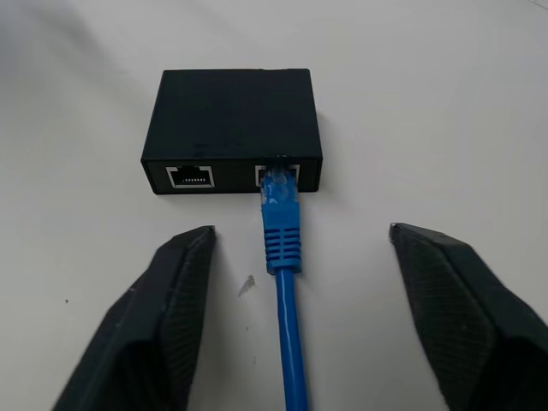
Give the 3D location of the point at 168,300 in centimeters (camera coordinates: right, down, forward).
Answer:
(-1.9, 1.8, 6.3)

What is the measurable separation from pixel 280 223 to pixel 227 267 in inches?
0.85

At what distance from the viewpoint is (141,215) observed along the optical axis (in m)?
0.114

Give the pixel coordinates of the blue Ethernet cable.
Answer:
(283, 256)

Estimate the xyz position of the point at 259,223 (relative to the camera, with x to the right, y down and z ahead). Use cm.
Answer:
(-0.4, 0.6, 11.4)

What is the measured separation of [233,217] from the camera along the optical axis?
11.5cm

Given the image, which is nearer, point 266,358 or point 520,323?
point 520,323

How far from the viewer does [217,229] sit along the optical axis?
11.2 cm

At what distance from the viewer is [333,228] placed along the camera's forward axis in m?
0.114

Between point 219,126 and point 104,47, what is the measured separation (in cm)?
10.0

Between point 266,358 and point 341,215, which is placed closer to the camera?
point 266,358

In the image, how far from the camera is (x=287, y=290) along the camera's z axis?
0.318 ft

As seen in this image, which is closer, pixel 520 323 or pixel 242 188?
pixel 520 323

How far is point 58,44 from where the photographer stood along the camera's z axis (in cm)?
16.7

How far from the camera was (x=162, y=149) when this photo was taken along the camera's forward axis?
4.16 inches

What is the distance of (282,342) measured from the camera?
9.2cm

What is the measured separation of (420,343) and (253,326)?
4.5 cm

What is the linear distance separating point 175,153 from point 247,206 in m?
0.030
